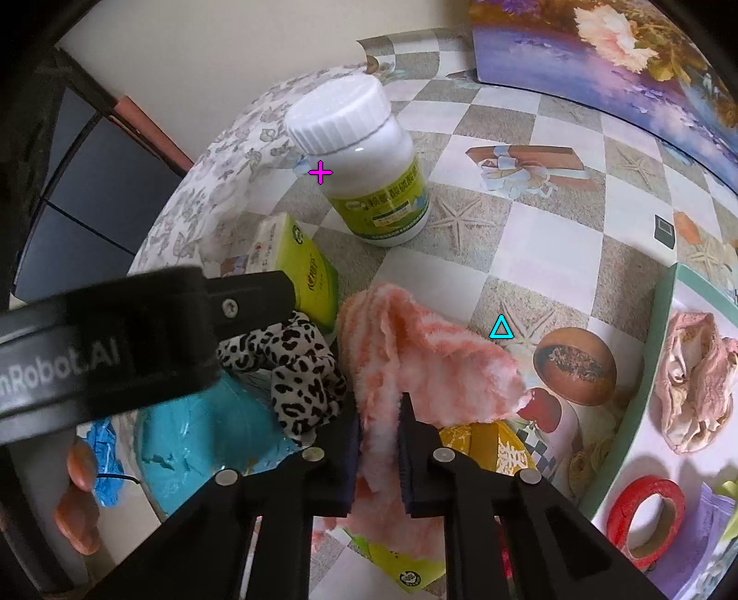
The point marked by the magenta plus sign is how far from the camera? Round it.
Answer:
12 cm
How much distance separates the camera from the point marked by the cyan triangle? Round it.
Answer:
14 cm
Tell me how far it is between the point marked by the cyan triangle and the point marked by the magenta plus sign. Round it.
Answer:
12 cm
